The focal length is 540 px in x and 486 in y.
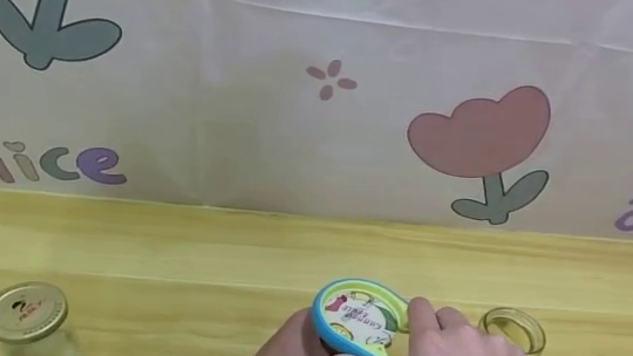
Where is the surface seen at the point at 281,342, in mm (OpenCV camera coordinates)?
(-29, 153, 441)

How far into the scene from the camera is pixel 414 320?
1.289 ft

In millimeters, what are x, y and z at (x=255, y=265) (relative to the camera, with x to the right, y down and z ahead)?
(-69, 110, 602)

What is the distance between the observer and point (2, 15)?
1.582 feet

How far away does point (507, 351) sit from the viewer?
366mm

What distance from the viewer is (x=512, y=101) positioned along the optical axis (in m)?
0.577

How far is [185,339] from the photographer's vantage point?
0.516 m

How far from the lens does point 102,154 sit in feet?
2.013

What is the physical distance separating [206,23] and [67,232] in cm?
31.8

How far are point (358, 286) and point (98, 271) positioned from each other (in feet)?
0.974

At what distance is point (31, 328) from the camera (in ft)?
1.175

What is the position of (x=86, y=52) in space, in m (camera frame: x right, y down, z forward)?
(-0.215, -0.129, 0.509)

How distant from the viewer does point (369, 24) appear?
0.498 m

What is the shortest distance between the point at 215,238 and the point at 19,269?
0.700 ft

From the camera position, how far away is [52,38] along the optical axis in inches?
19.65
